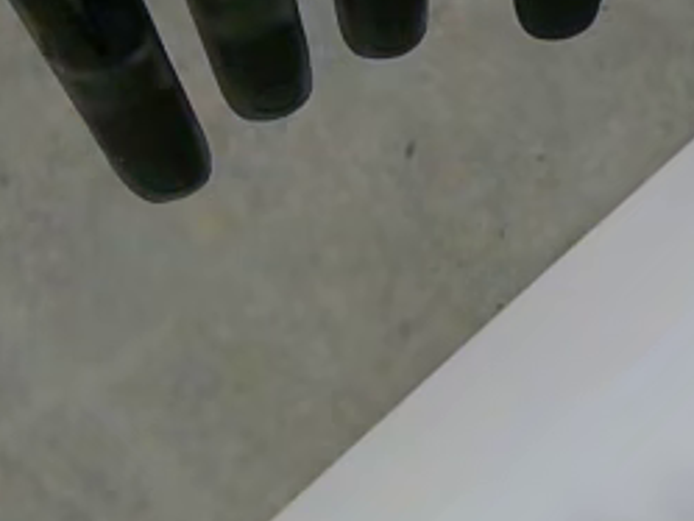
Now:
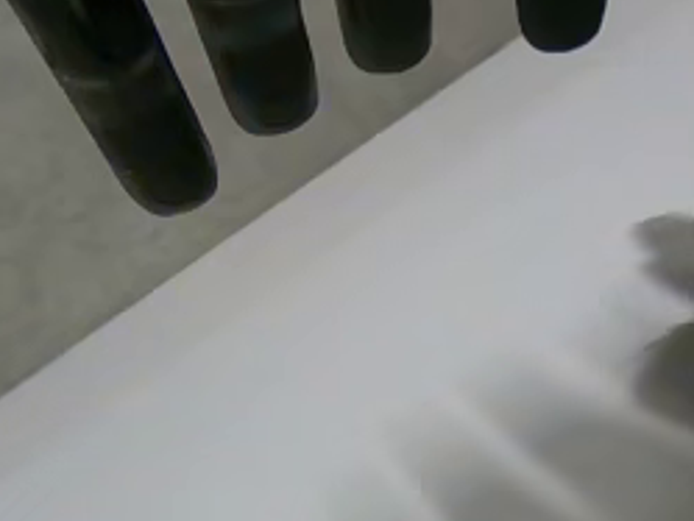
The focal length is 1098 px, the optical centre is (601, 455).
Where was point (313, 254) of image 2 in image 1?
out of view
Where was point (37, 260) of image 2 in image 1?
[506, 201]
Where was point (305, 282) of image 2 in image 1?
out of view
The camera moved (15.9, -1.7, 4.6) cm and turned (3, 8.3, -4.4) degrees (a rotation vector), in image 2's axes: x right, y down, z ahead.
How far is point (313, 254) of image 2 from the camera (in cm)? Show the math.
In image 1: out of view, so can't triangulate
Depth ≈ 46.1 cm
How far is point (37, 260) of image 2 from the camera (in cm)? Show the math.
In image 1: (506, 201)
Lens distortion: small
Corrected for the turn = (506, 201) rotated by (-3, -8.3, 4.4) degrees = (363, 243)
Parallax in x = 363 - 37 = 326 px
Pixels from centre = 363 - 601 = -238 px
Depth = (focal length × move right - pixels from centre × move ahead) / parallax = (1098 × 15.9 - (-238) × 4.6) / 326 = (17458.2 - (-1094.8)) / 326 = 18553 / 326 = 56.9 cm
